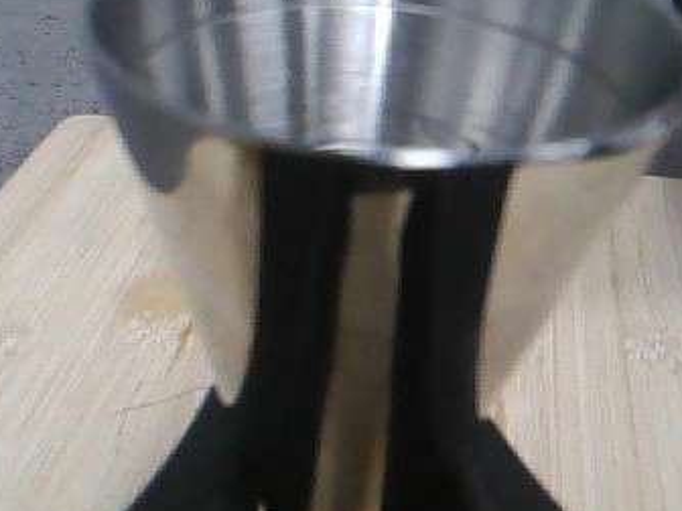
what sideways move puts the gripper in line with the jigger?
0.005 metres to the right
